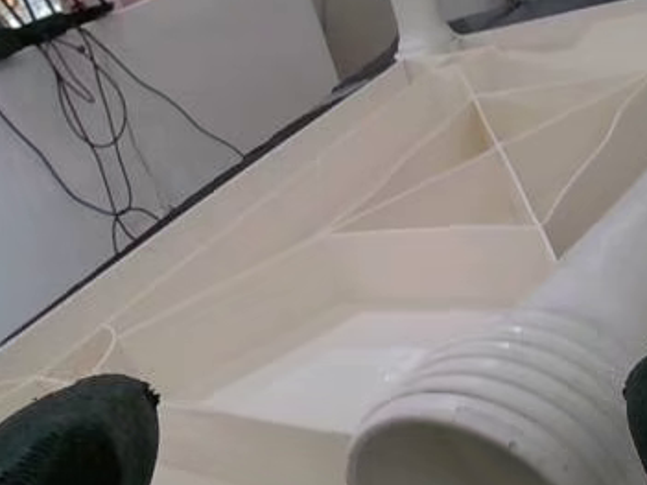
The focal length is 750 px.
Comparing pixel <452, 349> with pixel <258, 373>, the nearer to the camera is pixel <452, 349>.
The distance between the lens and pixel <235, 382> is 312 millimeters.
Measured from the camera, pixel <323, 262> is 334 millimeters away.
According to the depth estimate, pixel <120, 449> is 84 millimeters from the camera.
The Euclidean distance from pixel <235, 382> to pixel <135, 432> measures 225 millimeters.
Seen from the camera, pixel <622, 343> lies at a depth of 125 millimeters.
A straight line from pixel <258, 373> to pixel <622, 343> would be 207 millimeters long.
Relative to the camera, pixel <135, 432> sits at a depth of 90 millimeters.
